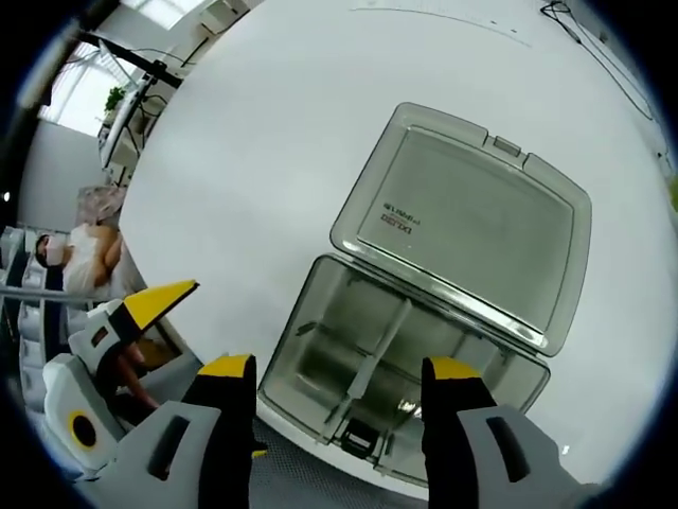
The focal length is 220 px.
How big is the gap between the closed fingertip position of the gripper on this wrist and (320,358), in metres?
0.05

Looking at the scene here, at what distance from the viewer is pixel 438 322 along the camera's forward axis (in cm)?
13.9

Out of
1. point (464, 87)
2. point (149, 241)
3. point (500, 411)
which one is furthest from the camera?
point (149, 241)

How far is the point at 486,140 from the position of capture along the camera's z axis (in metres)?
0.11

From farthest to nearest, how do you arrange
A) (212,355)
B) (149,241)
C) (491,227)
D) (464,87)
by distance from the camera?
(149,241) → (212,355) → (464,87) → (491,227)

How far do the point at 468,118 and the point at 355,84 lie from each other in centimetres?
11.5

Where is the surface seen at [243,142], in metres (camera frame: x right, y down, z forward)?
(-0.111, -0.133, 0.215)

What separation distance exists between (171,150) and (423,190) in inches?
16.80

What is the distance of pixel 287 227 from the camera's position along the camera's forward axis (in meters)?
0.18

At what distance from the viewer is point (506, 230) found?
0.354 feet

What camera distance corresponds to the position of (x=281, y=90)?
0.20 m

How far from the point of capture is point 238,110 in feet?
0.74

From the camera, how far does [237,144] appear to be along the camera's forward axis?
0.713ft

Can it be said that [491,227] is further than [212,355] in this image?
No

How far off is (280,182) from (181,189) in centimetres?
18.6

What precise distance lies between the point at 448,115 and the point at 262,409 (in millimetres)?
303

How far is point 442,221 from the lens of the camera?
120mm

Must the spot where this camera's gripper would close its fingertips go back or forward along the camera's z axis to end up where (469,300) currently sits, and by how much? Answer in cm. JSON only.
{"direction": "back", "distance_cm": 2.0}

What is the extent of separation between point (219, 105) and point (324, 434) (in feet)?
1.36

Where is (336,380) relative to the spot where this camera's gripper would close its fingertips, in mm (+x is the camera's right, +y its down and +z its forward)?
(-7, 35, 35)

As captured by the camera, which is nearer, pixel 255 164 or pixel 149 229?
pixel 255 164

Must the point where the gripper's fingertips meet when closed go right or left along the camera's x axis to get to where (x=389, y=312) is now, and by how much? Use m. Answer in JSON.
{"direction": "right", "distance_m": 0.030}

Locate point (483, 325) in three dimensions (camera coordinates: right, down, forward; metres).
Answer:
(0.075, 0.034, 0.096)

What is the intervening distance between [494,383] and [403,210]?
0.14m

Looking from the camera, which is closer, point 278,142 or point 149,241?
point 278,142

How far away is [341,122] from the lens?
17.5cm

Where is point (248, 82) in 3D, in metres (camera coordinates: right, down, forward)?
(-0.134, -0.259, 0.232)
